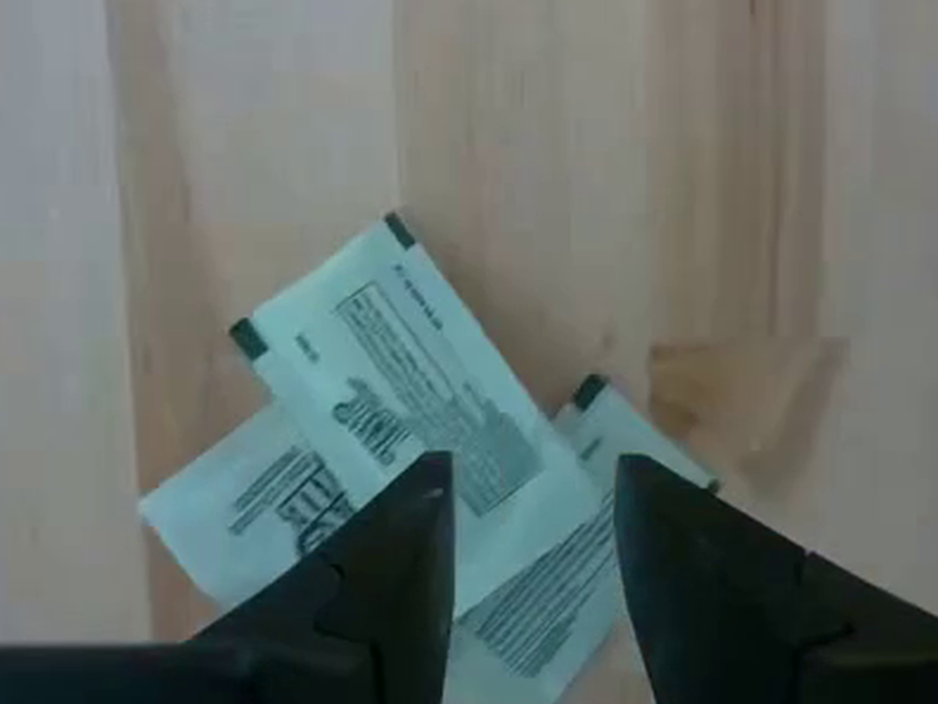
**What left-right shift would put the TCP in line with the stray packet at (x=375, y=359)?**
2.6 cm to the left.

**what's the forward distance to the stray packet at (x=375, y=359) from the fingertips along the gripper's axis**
Approximately 2.4 cm.

